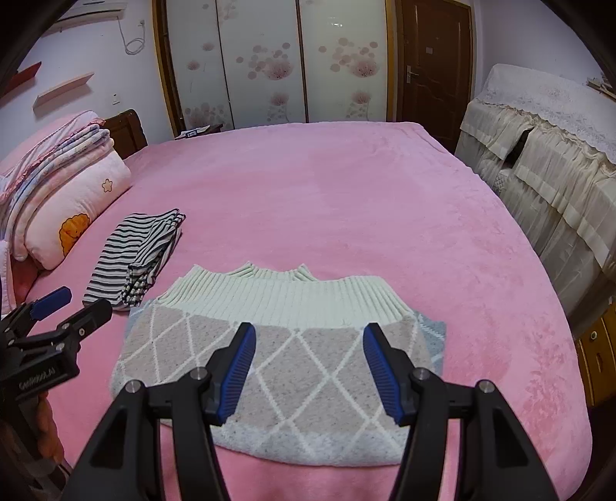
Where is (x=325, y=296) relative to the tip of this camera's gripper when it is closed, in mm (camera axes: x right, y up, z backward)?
(23, -9, -216)

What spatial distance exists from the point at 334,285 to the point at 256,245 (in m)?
0.185

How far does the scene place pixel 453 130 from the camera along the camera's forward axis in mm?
2048

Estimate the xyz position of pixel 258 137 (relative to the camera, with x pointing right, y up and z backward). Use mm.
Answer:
(-268, 683, -1094)

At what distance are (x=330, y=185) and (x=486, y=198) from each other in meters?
0.452

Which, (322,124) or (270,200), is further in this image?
(322,124)

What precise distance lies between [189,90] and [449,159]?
7.546 ft

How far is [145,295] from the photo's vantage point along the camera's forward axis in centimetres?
39.1

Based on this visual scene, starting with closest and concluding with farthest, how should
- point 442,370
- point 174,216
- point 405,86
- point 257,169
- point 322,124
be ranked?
point 442,370 < point 174,216 < point 257,169 < point 322,124 < point 405,86

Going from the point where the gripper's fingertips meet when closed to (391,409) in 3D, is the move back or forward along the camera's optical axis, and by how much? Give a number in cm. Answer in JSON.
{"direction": "back", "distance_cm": 6.2}

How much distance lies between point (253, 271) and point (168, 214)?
33.1cm

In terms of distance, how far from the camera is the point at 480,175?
3.548ft

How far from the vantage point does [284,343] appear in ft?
0.929

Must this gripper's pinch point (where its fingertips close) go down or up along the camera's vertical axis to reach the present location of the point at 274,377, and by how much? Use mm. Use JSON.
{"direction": "down", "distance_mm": 93}

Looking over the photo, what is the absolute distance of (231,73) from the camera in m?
1.468

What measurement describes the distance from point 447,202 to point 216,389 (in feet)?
2.012

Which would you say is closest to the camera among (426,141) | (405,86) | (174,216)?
(174,216)

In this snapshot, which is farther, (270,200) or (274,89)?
(274,89)

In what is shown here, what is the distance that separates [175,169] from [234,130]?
59.1 cm

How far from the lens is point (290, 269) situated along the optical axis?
403 mm

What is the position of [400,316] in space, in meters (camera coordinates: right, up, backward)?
(0.124, -0.068, -0.300)

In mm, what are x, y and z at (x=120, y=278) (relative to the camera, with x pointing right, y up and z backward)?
(-420, -26, -400)

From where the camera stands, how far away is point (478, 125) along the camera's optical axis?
3.473ft

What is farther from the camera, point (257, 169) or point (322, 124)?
point (322, 124)

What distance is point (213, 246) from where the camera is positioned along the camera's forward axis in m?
0.469

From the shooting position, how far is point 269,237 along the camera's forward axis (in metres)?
0.468

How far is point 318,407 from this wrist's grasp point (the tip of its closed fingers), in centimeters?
16.1
